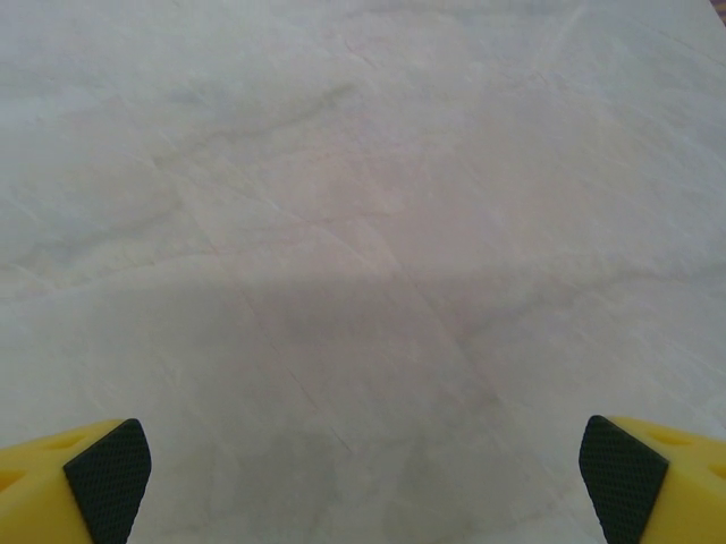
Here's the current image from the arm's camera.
Question: What's the distance to the spot at pixel (225, 494) from the camera position (cm)? Format: JSON
Answer: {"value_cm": 13.6}

Question: How far away from the viewer does the spot at pixel (421, 231) sit (cm)? Format: JSON
Answer: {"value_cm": 18.4}

Question: Estimate the extra distance from the camera to the spot at pixel (724, 175) compared with the spot at pixel (441, 355). Report lengths in cm. Format: JSON
Answer: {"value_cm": 5.9}

Question: Report the depth value at the spot at pixel (447, 87). Report lengths in cm. Format: JSON
Answer: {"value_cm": 21.9}

Question: How far into the scene is the spot at pixel (465, 51), counting from the camera (cm)? Format: JSON
Answer: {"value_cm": 23.1}

